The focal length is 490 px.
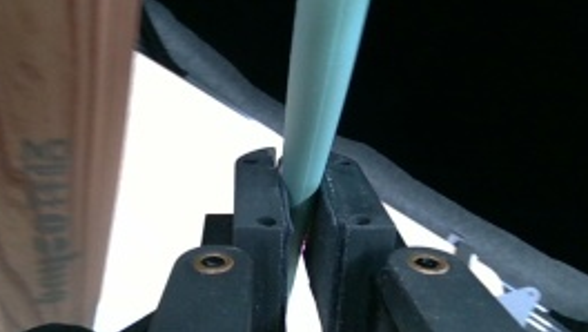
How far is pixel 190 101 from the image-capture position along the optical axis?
0.603 m

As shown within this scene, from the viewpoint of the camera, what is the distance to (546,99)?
2.683 ft

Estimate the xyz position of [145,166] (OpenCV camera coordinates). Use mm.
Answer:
(-161, 0, 515)

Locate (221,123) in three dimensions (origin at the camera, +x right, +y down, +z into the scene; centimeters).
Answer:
(-9.0, -5.2, 59.7)

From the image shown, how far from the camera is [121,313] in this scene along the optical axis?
40.4 cm

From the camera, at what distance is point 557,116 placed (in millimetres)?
836

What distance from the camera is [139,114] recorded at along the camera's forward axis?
559 mm

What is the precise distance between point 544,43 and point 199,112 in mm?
534

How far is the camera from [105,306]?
403mm

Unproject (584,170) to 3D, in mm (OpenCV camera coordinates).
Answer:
(516, 9, 895)

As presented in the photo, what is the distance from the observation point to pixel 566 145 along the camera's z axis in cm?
86.7

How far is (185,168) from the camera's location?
53.3cm

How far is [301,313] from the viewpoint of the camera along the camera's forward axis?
465 mm
